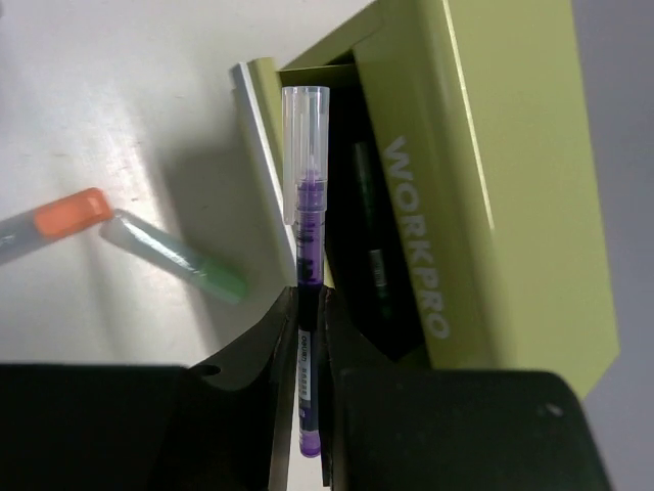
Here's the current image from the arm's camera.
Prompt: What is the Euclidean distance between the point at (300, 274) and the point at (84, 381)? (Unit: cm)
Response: 11.2 centimetres

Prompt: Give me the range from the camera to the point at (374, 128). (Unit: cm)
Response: 24.1 centimetres

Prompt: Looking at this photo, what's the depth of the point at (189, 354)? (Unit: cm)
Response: 32.4 centimetres

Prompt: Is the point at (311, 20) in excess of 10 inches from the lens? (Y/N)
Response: Y

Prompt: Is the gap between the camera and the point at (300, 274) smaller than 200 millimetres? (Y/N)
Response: Y

